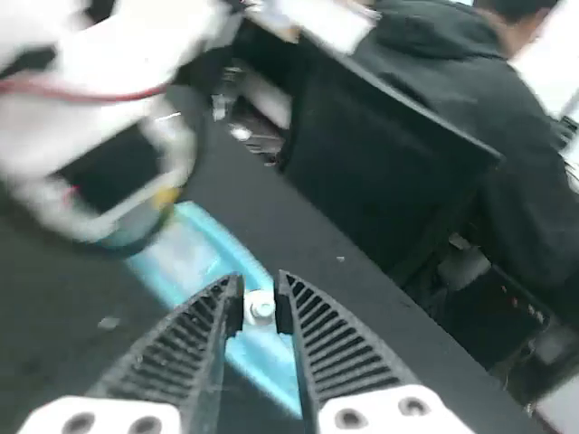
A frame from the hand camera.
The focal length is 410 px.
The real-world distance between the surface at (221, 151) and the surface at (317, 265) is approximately 20.7 centimeters.
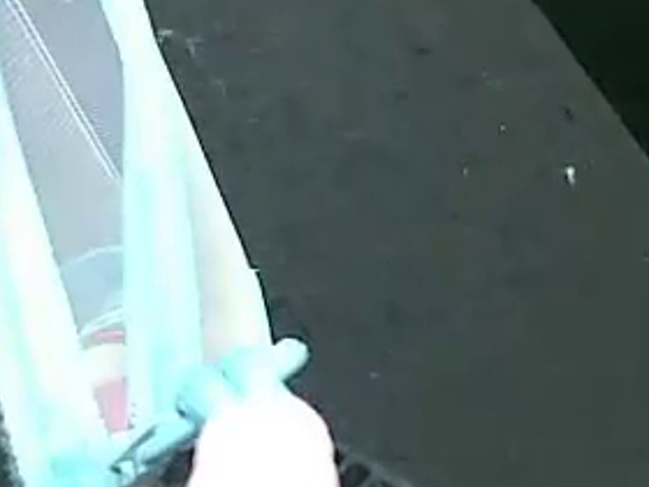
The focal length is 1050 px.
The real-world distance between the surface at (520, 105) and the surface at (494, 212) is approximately 6.3 centimeters.
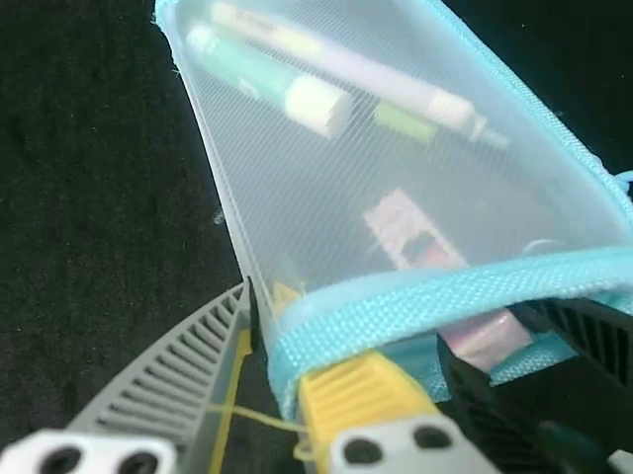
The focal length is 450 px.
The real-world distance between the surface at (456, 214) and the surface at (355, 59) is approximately 8.0 centimeters.
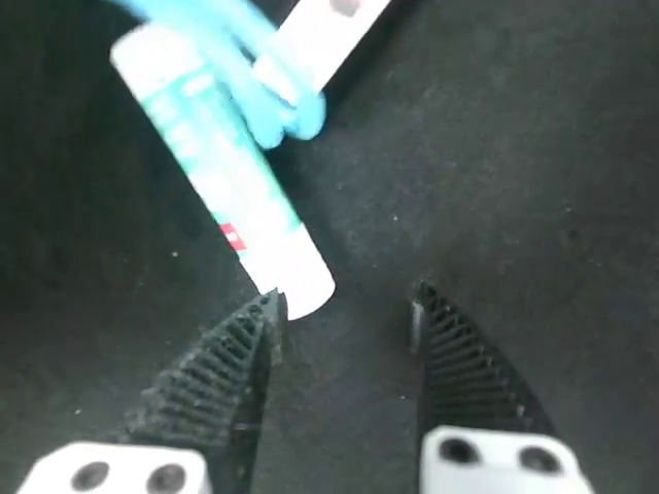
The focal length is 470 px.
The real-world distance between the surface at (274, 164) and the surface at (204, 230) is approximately 2.9 centimeters.
